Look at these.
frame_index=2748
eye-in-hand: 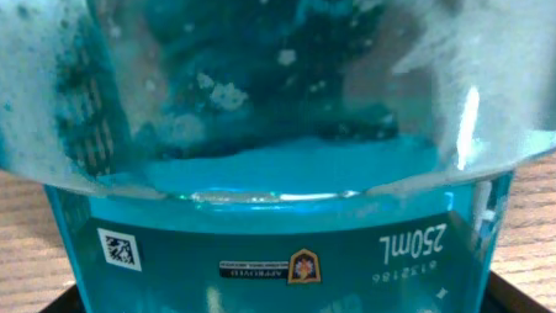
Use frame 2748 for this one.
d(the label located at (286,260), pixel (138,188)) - 22 mm.
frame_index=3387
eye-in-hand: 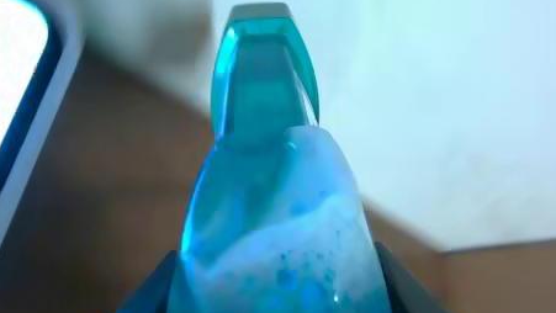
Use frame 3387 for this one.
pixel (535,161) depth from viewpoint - 396 mm.
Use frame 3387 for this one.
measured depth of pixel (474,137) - 354 mm.
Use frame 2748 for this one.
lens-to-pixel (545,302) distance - 106 mm.
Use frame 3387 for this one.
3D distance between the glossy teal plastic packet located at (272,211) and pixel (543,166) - 429 mm.
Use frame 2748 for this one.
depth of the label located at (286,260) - 54 mm.
